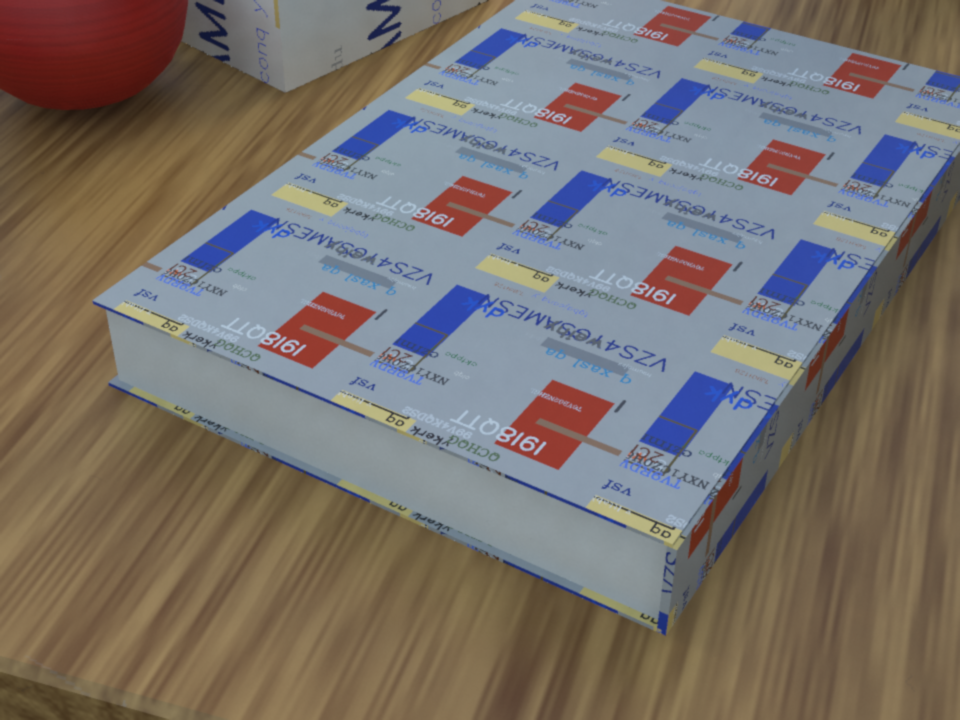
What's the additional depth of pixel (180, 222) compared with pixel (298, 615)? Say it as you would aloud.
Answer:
four inches
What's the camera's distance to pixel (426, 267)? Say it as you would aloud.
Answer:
thirteen inches
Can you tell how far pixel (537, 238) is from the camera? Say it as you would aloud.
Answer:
fourteen inches
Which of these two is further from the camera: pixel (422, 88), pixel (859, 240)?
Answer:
pixel (422, 88)
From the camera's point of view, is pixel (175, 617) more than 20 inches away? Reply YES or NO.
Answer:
NO
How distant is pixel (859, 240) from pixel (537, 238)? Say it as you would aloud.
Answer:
three inches
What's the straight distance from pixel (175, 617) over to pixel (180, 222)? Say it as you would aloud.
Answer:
six inches
